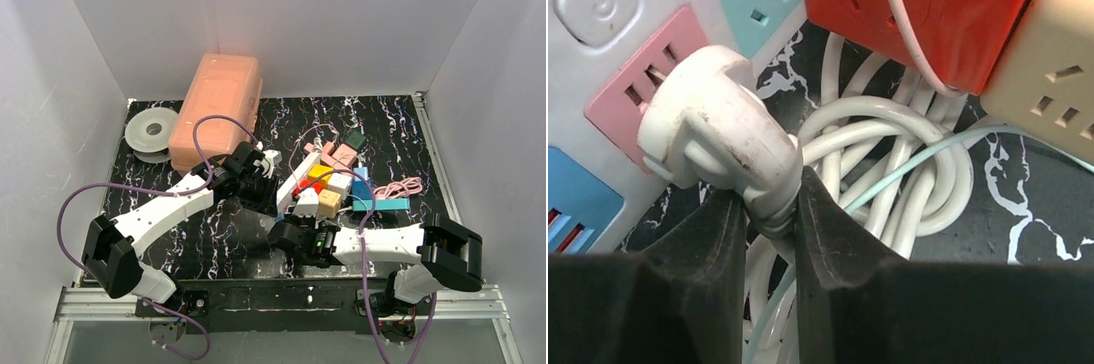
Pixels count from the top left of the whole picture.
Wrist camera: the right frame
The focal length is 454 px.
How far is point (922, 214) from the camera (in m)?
0.18
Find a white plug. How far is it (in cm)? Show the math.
Position in the image: (717, 126)
Opposite edges: (660, 88), (801, 183)
Apparent span = sqrt((801 - 660)^2 + (183 - 88)^2) = 170 px
Real span: about 3.8 cm
Depth = focal length * real span / apparent span = 454 * 3.8 / 170 = 10.1 cm
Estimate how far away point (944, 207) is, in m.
0.18
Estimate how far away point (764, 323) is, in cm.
16.6
